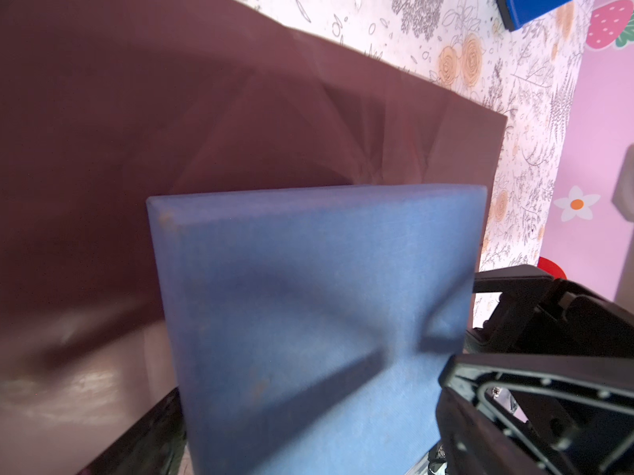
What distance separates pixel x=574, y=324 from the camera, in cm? Depth: 13.7 cm.
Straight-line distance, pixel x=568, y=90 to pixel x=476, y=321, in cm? It's about 38.2 cm.
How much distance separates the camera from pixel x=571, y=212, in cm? Maybe 52.6 cm.
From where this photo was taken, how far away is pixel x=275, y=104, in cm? Around 13.8 cm.
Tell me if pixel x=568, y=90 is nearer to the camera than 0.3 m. No
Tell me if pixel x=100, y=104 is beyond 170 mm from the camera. No
